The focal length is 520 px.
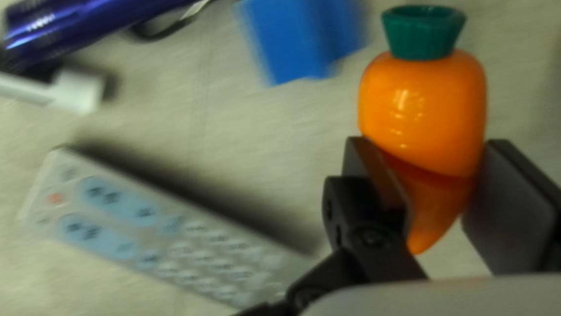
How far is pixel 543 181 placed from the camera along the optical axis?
5.47 inches

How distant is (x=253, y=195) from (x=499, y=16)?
147mm

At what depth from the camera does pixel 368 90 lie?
6.33 inches

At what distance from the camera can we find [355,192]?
0.143 metres

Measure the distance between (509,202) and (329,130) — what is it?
0.451 feet

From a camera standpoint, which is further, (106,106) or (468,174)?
(106,106)

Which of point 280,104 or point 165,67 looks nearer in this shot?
point 165,67

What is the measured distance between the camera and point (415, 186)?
15.2 cm

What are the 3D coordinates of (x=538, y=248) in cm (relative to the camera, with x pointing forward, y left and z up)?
(13.3, -6.0, -2.1)

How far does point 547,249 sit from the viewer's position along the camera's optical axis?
0.428 ft

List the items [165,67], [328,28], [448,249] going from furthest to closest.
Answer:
[448,249] > [165,67] > [328,28]

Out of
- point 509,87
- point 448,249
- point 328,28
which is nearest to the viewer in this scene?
point 328,28

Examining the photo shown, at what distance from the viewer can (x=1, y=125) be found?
9.09 inches

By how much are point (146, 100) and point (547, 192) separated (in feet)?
0.558

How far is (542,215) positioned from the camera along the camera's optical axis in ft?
0.429

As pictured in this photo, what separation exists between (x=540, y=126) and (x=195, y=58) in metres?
0.192

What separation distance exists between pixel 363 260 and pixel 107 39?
162mm

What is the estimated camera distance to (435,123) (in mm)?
151

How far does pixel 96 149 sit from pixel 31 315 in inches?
4.77

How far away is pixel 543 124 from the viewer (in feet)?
0.997

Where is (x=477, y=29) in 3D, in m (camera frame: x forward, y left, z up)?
(0.263, -0.092, 0.061)

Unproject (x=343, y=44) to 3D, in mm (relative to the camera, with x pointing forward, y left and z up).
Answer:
(222, -25, 47)

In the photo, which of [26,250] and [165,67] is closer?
[165,67]
